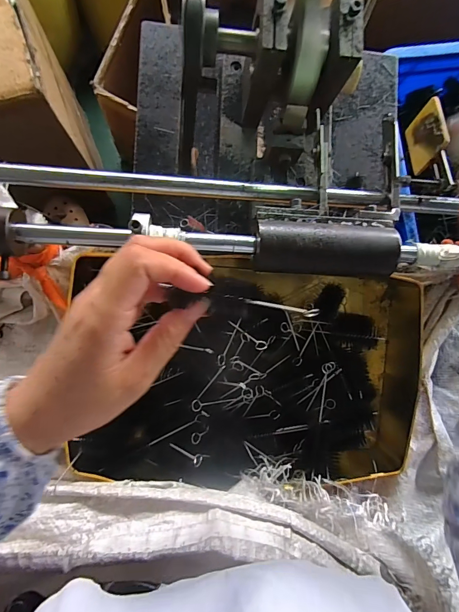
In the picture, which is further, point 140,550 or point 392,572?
point 392,572

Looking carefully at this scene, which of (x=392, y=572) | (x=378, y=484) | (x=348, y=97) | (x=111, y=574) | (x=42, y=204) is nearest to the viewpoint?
(x=111, y=574)

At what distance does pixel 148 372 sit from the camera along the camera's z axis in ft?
0.60

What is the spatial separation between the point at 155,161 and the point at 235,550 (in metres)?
0.38

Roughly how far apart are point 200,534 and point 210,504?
26 mm

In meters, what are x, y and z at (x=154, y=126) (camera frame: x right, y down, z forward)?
(-0.086, -0.206, 0.402)

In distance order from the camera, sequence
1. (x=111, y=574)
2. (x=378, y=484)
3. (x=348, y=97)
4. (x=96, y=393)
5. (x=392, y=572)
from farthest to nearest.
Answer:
(x=348, y=97) → (x=378, y=484) → (x=392, y=572) → (x=111, y=574) → (x=96, y=393)

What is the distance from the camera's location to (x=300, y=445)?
0.35 meters

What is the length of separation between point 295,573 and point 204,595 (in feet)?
0.17

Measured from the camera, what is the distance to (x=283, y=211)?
299mm

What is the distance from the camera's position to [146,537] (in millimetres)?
274

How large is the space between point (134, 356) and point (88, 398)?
0.096ft

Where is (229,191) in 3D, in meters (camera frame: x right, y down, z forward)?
(0.000, -0.100, 0.307)

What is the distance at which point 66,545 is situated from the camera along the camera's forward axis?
0.28 metres

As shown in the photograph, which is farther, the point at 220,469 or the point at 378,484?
the point at 378,484

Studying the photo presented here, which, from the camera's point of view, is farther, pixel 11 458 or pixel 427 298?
pixel 427 298

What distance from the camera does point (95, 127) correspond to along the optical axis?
1021mm

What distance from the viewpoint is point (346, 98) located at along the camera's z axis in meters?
0.43

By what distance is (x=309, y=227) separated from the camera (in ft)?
0.94

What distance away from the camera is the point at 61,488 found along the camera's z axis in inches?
11.88

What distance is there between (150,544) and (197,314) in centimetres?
19.5

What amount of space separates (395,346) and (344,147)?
249 mm

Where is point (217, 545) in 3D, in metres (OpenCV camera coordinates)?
(-0.009, 0.169, 0.248)
